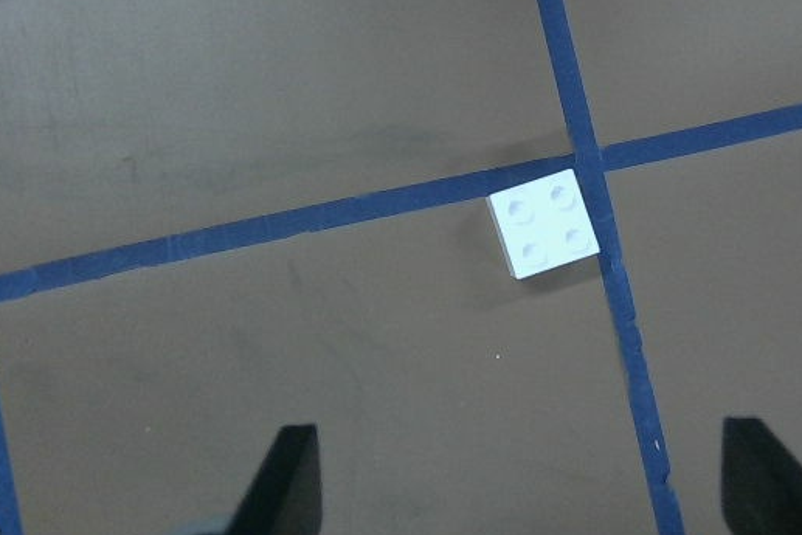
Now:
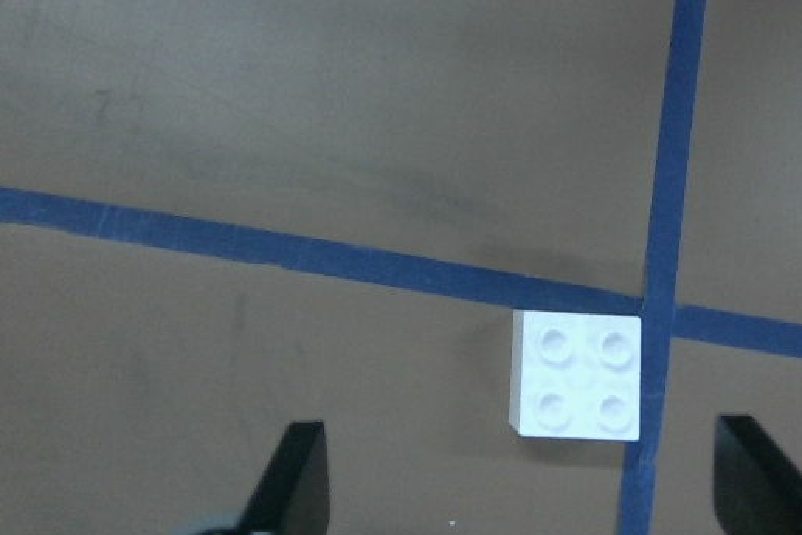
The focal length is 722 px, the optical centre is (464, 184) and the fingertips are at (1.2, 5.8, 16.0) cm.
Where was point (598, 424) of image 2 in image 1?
[568, 251]
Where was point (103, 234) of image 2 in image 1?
[174, 258]
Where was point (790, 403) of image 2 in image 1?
[705, 187]
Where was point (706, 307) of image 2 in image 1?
[622, 142]
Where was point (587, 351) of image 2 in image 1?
[541, 205]
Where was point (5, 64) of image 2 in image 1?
[48, 166]
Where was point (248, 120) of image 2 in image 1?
[241, 137]
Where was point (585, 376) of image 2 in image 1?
[547, 222]
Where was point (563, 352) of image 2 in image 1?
[526, 213]
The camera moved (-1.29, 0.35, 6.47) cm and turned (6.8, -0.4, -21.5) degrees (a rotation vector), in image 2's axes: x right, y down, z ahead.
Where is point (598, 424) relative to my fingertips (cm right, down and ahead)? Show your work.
In image 1: (568, 251)
Lens distortion: small
With the camera's turn undone = (568, 251) rotated by (-6.8, 0.4, 21.5) degrees = (527, 372)
Disparity in x = 527 - 598 = -71 px
Pixels from centre = 527 - 464 = 63 px
Depth = (focal length * move right - pixels from centre * move ahead) / disparity = (722 * (-1.29) - 63 * 6.47) / (-71) = (-931.38 - 407.61) / (-71) = -1338.99 / (-71) = 18.9 cm
Right of the camera = (x - centre x) * depth / focal length = (598 - 464) * 18.9 / 722 = 3.5 cm
Down from the camera = (y - centre y) * depth / focal length = (424 - 184) * 18.9 / 722 = 6.3 cm
Offset = (right, down, depth) - fingertips = (3.5, 6.3, 18.9) - (1.2, 5.8, 16.0) = (2.3, 0.5, 2.9) cm
Between the fingers? no
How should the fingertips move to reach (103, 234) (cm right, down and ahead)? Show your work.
In image 1: (174, 258)
Lens distortion: small
With the camera's turn undone = (174, 258) rotated by (-6.8, 0.4, 21.5) degrees = (154, 231)
Disparity in x = 154 - 103 = 51 px
Pixels from centre = 154 - 464 = -310 px
Depth = (focal length * move right - pixels from centre * move ahead) / disparity = (722 * (-1.29) - (-310) * 6.47) / 51 = (-931.38 - (-2005.7)) / 51 = 1074.32 / 51 = 21.1 cm
Right of the camera = (x - centre x) * depth / focal length = (103 - 464) * 21.1 / 722 = -10.6 cm
Down from the camera = (y - centre y) * depth / focal length = (234 - 184) * 21.1 / 722 = 1.5 cm
Offset = (right, down, depth) - fingertips = (-10.6, 1.5, 21.1) - (1.2, 5.8, 16.0) = (-11.8, -4.3, 5.1) cm
Between the fingers? no
